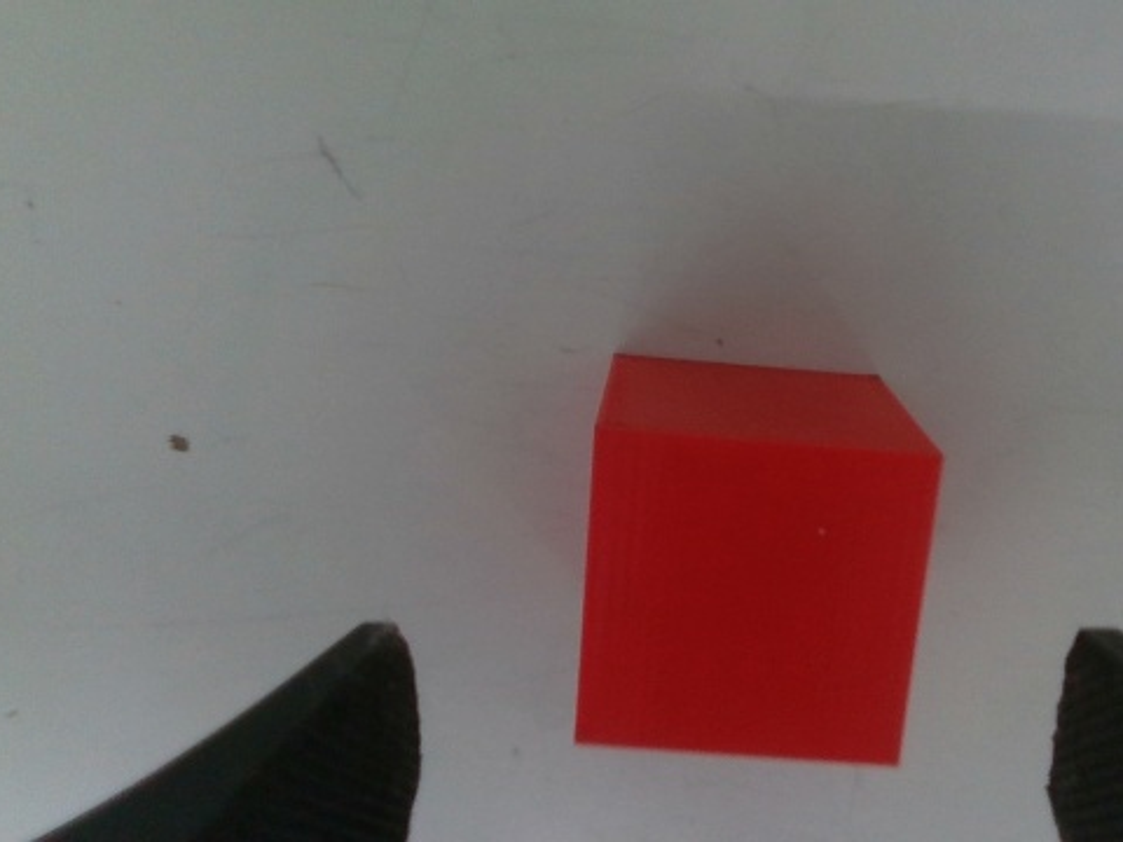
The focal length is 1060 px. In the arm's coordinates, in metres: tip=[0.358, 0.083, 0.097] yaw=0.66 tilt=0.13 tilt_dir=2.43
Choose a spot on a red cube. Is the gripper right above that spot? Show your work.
Red cube: at (759, 557)
Going straight down, the gripper lands at: (737, 595)
Error right in the picture ~ 0.003 m
Error up in the picture ~ 0.005 m
Picture right, in the arm's axes = (cos(yaw), sin(yaw)) = (cos(0.66), sin(0.66)) = (0.790, 0.613)
Picture up, in the arm's axes = (-sin(yaw), cos(yaw)) = (-0.613, 0.790)
Move = error right * picture right + error up * picture up = 0.003 * (0.790, 0.613) + 0.005 * (-0.613, 0.790) = (-0.001, 0.006) m
Target = tip + move = (0.358, 0.083) + (-0.001, 0.006) = (0.357, 0.089) m
Length of the move = sqrt((-0.001)**2 + 0.006**2) = 0.006 m
Lined up (within 0.02 m)? 0.006 < 0.02, so yes
